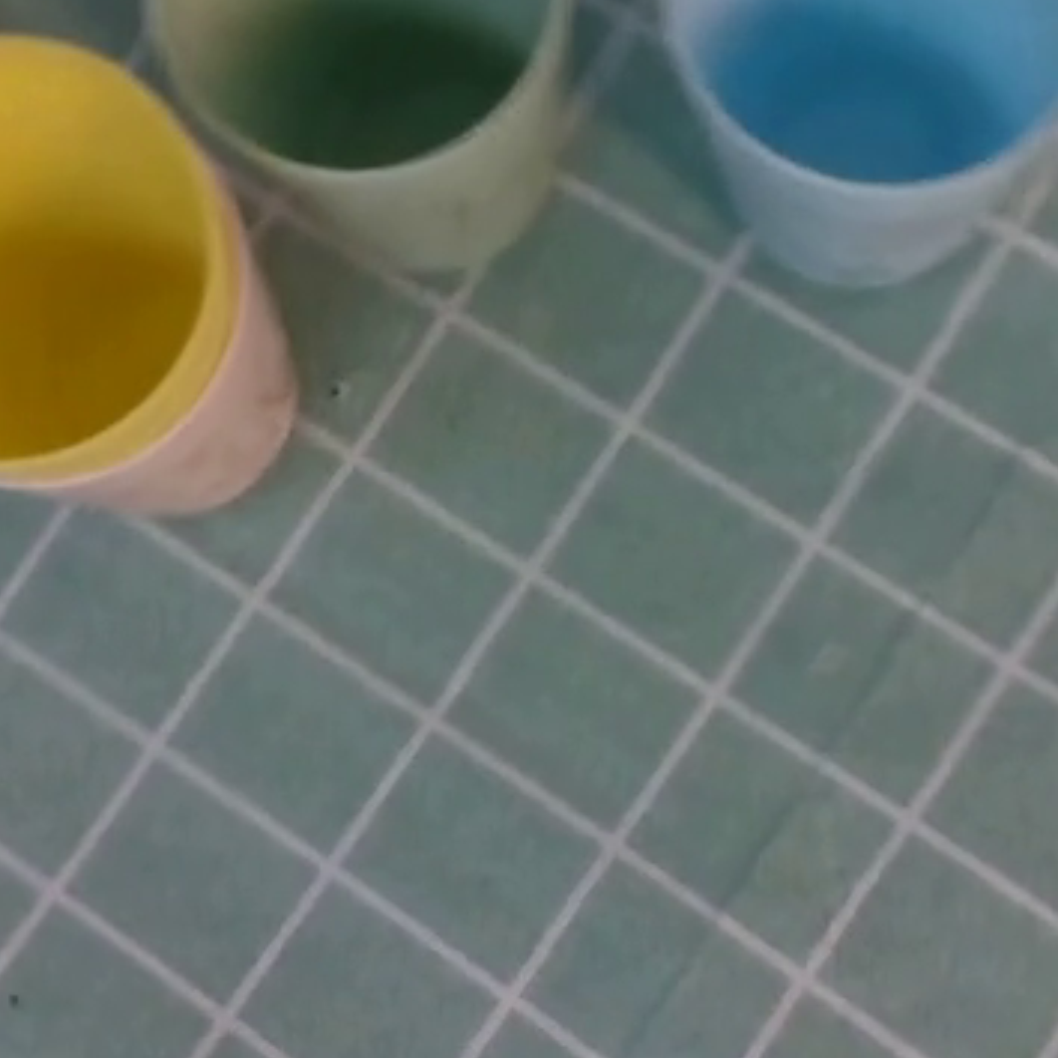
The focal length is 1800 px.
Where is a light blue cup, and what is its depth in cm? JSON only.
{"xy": [889, 16], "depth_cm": 39.4}
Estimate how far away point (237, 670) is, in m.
0.403
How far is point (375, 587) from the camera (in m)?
0.402
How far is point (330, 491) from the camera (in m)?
0.406
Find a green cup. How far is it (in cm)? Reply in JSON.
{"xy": [357, 7], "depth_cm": 40.2}
